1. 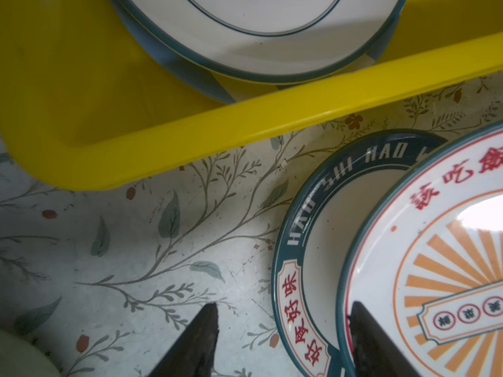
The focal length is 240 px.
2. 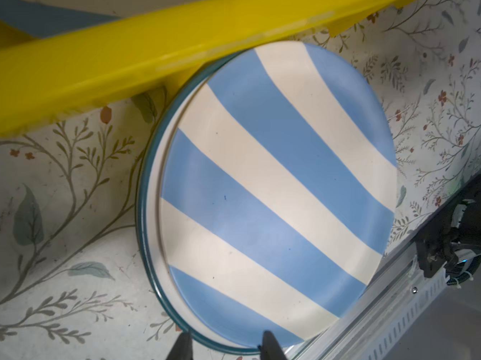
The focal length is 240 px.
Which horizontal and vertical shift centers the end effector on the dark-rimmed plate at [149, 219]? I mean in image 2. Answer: 39 millimeters to the left and 23 millimeters up should do it.
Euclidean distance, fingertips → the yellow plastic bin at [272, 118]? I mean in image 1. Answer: That's about 73 millimeters.
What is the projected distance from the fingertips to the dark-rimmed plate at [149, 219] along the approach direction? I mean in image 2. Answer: 55 millimeters forward.
